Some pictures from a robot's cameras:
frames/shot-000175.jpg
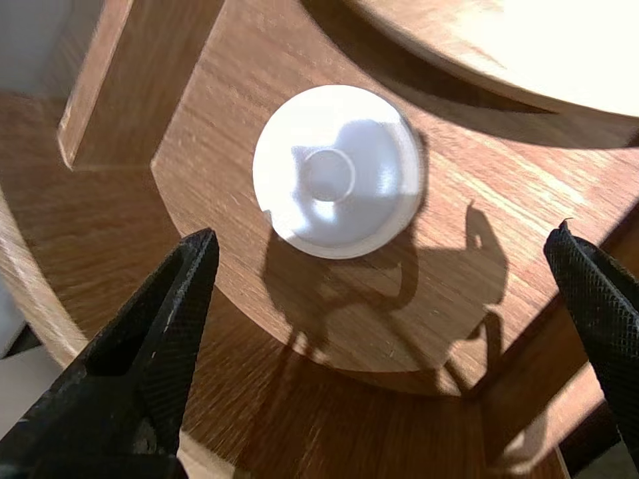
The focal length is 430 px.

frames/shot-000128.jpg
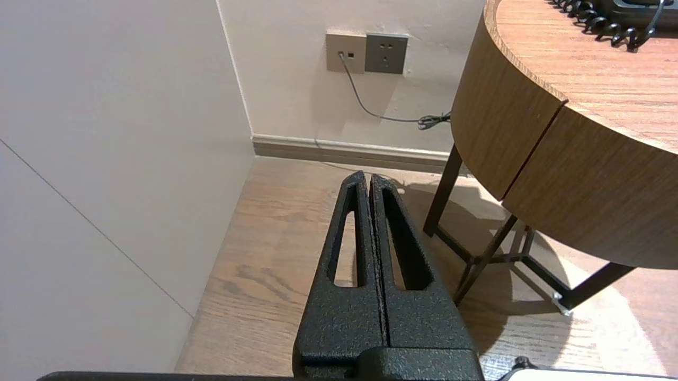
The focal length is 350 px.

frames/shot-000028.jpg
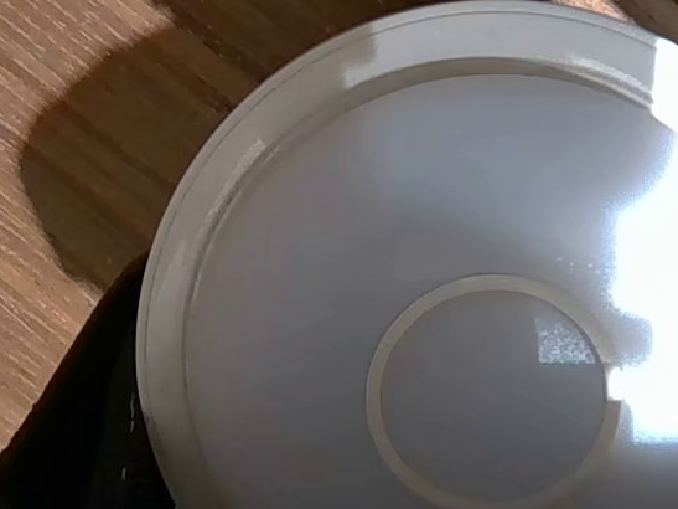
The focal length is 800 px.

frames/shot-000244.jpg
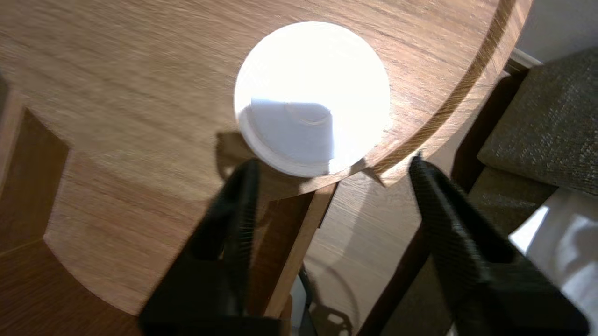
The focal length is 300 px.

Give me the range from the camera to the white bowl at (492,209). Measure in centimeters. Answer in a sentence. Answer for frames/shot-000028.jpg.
I'd estimate 7.2 cm.
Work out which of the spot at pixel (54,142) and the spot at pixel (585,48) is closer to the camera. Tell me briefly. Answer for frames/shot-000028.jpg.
Going with the spot at pixel (585,48).
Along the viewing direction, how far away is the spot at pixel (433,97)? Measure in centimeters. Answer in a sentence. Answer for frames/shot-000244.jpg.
It's about 20.4 cm away.
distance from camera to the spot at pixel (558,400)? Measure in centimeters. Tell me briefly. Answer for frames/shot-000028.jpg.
About 7.3 cm from the camera.
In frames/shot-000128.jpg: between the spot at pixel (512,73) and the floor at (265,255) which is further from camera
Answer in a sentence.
The more distant is the floor at (265,255).
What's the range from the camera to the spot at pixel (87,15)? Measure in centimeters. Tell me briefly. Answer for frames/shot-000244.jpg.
20.5 cm.
